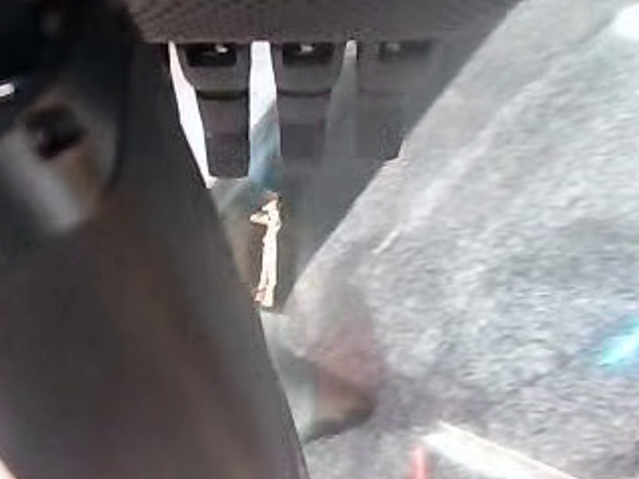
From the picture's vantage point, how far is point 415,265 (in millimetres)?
772

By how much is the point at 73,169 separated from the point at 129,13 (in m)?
0.02

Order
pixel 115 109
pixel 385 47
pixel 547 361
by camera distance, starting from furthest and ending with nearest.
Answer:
1. pixel 547 361
2. pixel 385 47
3. pixel 115 109

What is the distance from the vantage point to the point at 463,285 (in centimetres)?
73.4

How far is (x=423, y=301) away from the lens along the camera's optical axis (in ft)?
2.48

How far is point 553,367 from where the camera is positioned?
645mm

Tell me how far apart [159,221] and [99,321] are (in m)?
0.01

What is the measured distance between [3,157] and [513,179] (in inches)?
28.49

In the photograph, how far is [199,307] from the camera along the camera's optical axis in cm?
8.7

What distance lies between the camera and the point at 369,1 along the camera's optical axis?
6.5cm

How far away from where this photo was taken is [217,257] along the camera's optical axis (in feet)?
0.30

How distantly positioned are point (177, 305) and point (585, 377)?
0.62 metres

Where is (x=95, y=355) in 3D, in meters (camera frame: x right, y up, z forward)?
(-0.030, -0.015, 0.078)

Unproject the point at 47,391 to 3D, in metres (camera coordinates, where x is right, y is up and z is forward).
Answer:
(-0.036, -0.020, 0.078)

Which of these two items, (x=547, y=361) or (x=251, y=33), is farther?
(x=547, y=361)

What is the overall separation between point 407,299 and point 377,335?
0.195 feet

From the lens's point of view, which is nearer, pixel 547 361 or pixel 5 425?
pixel 5 425

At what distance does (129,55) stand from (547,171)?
703 millimetres

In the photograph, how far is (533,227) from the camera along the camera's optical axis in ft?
2.32

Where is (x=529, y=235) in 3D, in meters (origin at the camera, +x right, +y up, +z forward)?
(0.232, 0.006, 0.709)

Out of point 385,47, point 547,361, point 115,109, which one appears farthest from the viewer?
point 547,361

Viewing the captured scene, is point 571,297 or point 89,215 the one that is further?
point 571,297

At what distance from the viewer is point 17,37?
60 mm
